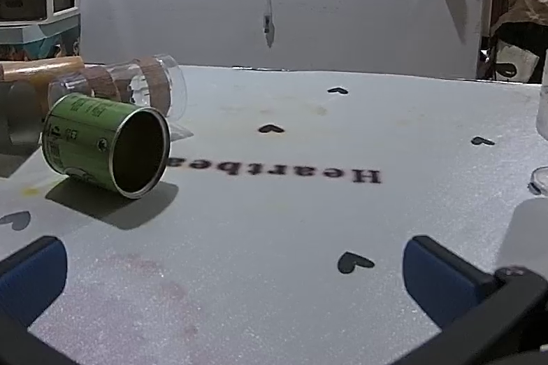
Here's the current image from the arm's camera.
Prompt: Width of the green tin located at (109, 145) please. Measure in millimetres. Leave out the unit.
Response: 66

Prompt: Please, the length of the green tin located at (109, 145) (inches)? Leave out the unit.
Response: 4.1

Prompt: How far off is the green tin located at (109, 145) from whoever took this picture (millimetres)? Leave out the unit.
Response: 377

